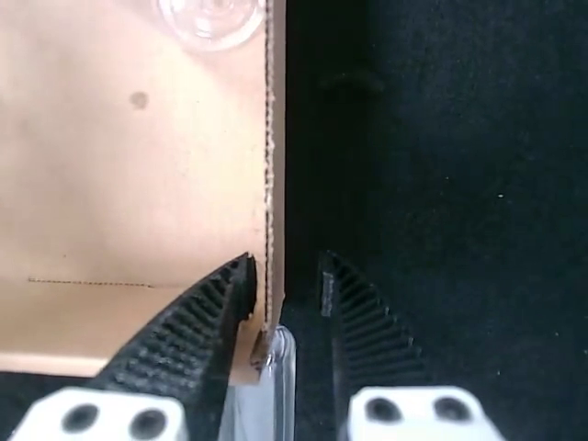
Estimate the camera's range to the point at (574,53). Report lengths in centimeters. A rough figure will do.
13 cm
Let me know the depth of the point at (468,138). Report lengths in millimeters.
137 mm
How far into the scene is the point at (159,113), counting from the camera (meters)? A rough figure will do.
0.14 m
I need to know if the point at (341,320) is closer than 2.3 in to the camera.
nope
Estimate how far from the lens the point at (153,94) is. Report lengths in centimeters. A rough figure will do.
14 cm
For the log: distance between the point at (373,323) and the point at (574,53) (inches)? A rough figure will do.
4 in
